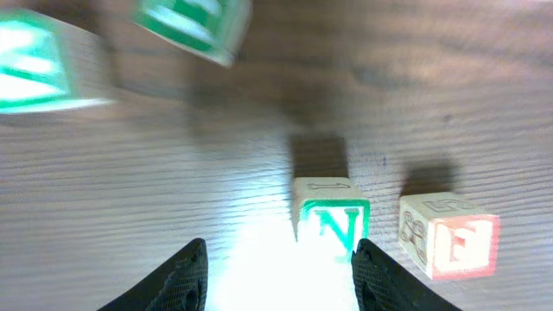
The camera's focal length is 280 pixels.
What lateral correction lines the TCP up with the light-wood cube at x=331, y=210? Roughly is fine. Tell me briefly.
Should be 1 inch to the right.
